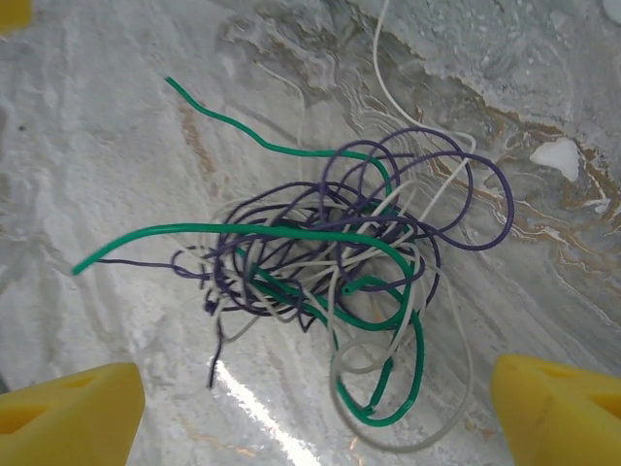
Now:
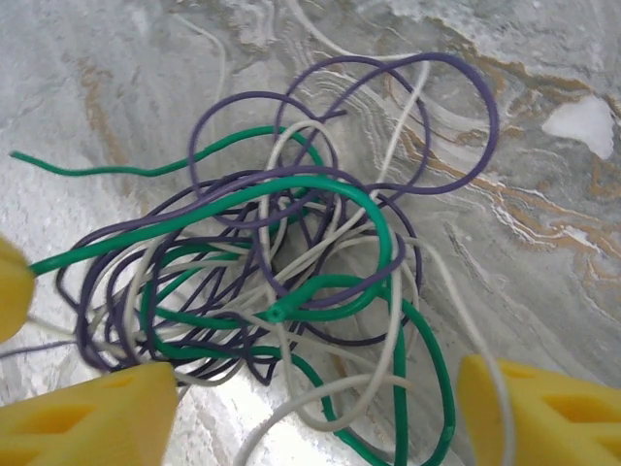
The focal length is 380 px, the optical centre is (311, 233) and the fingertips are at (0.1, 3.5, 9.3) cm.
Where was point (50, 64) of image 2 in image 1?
[153, 93]
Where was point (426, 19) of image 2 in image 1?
[449, 78]
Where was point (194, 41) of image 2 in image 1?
[272, 83]
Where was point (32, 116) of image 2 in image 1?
[136, 132]
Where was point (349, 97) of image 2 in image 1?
[398, 135]
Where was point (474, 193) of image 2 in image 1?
[481, 202]
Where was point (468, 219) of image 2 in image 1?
[476, 220]
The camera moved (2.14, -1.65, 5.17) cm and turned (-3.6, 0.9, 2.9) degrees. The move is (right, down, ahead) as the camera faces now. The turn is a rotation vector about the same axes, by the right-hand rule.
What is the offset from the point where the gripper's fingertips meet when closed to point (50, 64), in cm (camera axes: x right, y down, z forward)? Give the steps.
Same point in image 1: (153, 93)
Lens distortion: small
Corrected for the turn = (153, 93) rotated by (3.6, -0.9, -2.9) degrees = (134, 73)
Disparity in x = 134 - 50 = 84 px
Pixels from centre = 134 - 311 = -177 px
Depth = (focal length * move right - pixels from centre * move ahead) / disparity = (380 * 2.14 - (-177) * 5.17) / 84 = (813.2 - (-915.09)) / 84 = 1728.29 / 84 = 20.6 cm
Right of the camera ~ -14.3 cm
Down from the camera ~ -9.3 cm
Offset = (right, down, depth) - fingertips = (-14.3, -9.3, 20.6) - (0.1, 3.5, 9.3) = (-14.4, -12.8, 11.3) cm
Between the fingers? no
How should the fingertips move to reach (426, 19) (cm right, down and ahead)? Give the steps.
Same point in image 1: (449, 78)
Lens distortion: small
Corrected for the turn = (449, 78) rotated by (3.6, -0.9, -2.9) degrees = (437, 43)
Disparity in y = 43 - 19 = 24 px
Pixels from centre = 43 - 233 = -190 px
Depth = (focal length * move down - pixels from centre * move ahead) / disparity = (380 * (-1.65) - (-190) * 5.17) / 24 = (-627 - (-982.3)) / 24 = 355.3 / 24 = 14.8 cm
Right of the camera = (x - centre x) * depth / focal length = (426 - 311) * 14.8 / 380 = 4.5 cm
Down from the camera = (y - centre y) * depth / focal length = (19 - 233) * 14.8 / 380 = -8.3 cm
Offset = (right, down, depth) - fingertips = (4.5, -8.3, 14.8) - (0.1, 3.5, 9.3) = (4.4, -11.8, 5.5) cm
Between the fingers? no
